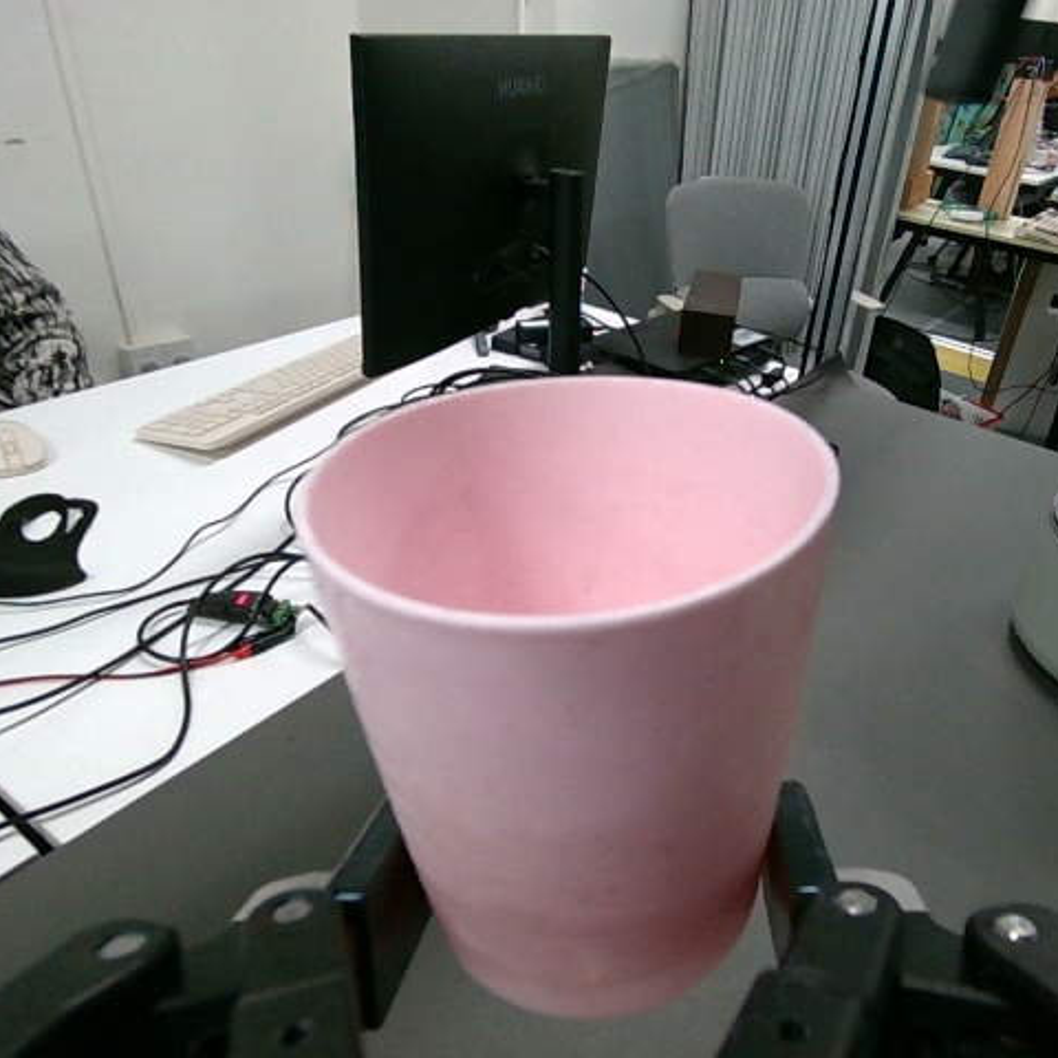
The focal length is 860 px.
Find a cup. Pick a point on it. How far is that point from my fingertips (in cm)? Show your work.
Where the fingertips would meet: pixel (601, 861), depth ≈ 16.4 cm
Cup: pixel (571, 567), depth ≈ 15.5 cm
Forward = object depth - fingertip depth = 15.5 - 16.4 = -0.9 cm
Right of the fingertips ≈ -0.5 cm
Down from the fingertips ≈ -5.7 cm
Straight-line distance = √(forward² + right² + down²) = √((-0.9)² + (-0.5)² + (-5.7)²) = 5.8 cm
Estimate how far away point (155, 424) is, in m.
1.041
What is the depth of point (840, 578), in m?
0.897
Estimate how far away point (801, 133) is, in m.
2.254
